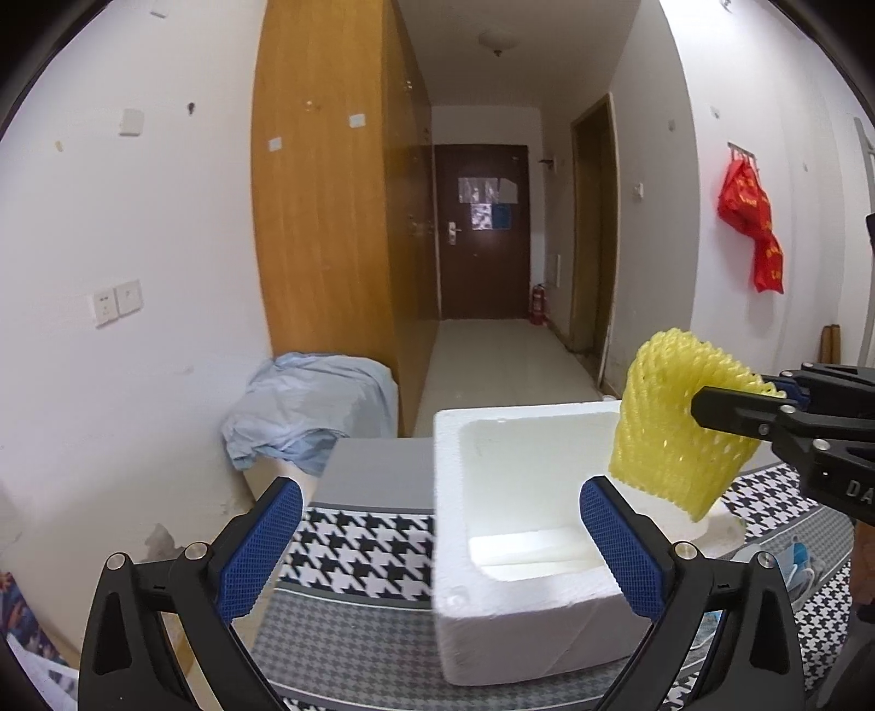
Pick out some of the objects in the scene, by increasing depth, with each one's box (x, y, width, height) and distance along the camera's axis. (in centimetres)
1. white foam box: [433, 401, 311, 285], 12.3 cm
2. wooden cabinet: [252, 0, 186, 435], 103.0 cm
3. light blue cloth: [221, 353, 177, 123], 106.8 cm
4. brown door: [570, 98, 48, 282], 209.5 cm
5. brown door: [435, 145, 95, 174], 351.3 cm
6. red fire extinguisher: [530, 284, 16, 41], 353.9 cm

